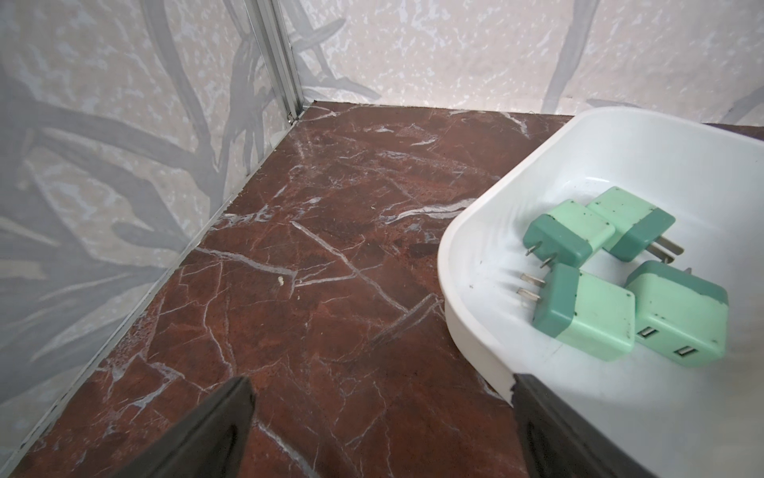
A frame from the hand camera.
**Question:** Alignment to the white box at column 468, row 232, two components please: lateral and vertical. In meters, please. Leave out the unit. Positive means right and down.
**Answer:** [0.056, -0.014]

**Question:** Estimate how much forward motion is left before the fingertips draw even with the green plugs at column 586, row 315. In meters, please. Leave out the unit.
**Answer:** 0.057

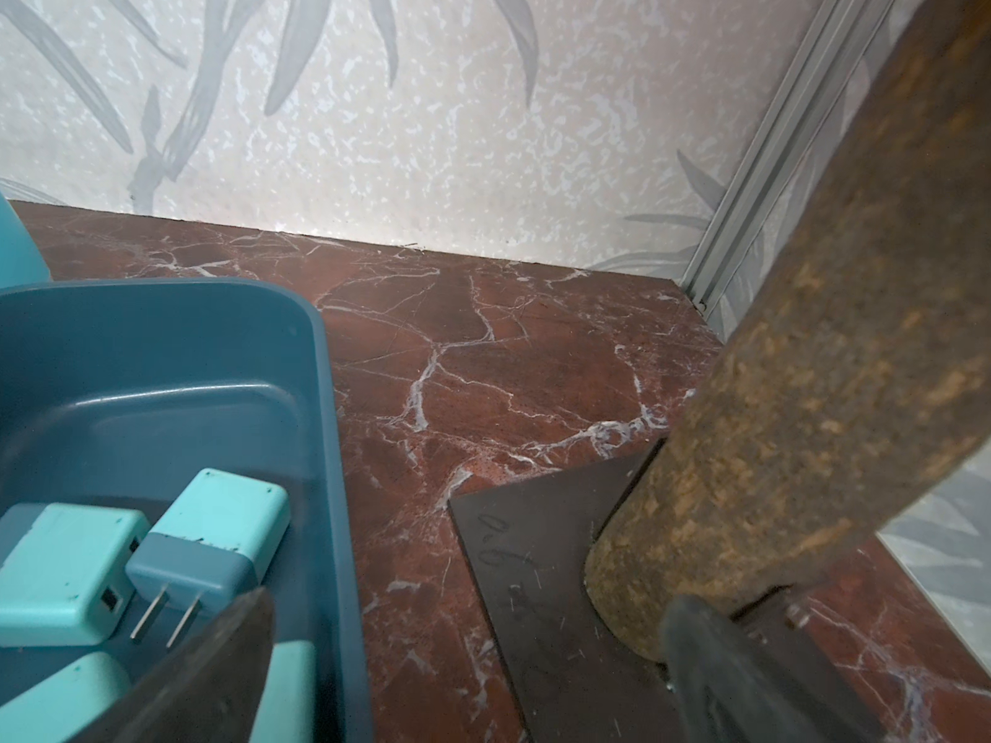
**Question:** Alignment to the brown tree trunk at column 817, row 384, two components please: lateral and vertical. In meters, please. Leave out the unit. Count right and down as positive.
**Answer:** [0.078, -0.044]

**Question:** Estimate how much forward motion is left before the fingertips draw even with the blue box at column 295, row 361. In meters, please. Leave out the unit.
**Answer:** 0.150

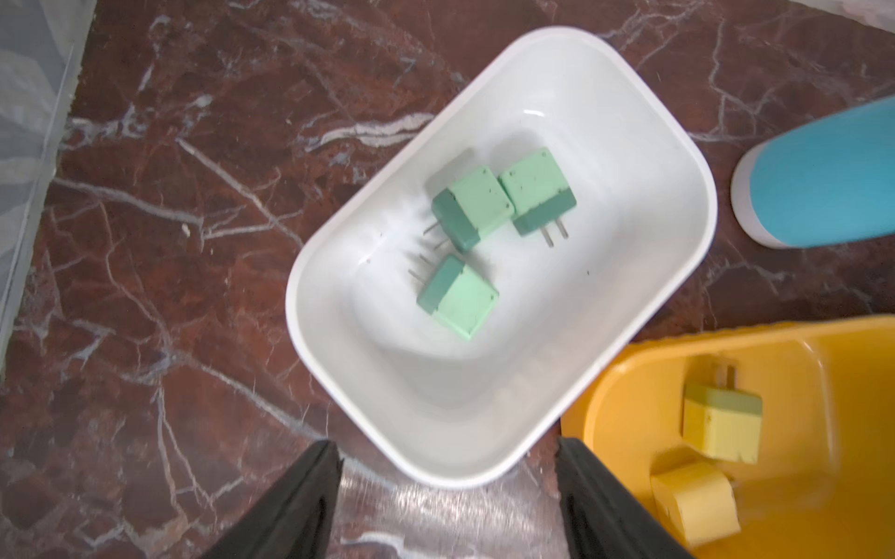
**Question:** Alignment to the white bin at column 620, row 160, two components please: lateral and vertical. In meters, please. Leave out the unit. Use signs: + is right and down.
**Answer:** [0.127, -0.057]

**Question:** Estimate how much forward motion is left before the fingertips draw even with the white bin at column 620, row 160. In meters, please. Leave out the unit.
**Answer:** 0.177

